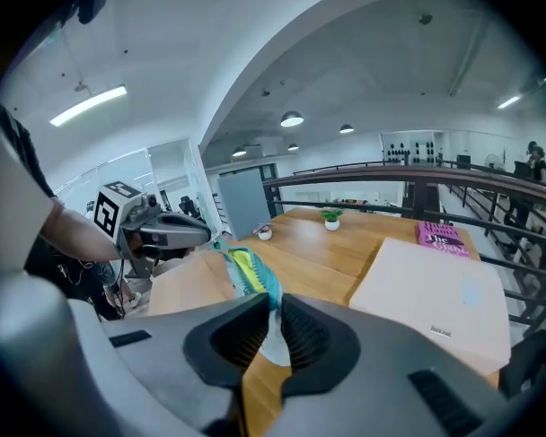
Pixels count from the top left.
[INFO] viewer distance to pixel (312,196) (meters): 6.62
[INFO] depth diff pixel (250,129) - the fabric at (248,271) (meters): 4.55
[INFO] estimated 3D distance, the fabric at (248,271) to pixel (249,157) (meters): 5.88
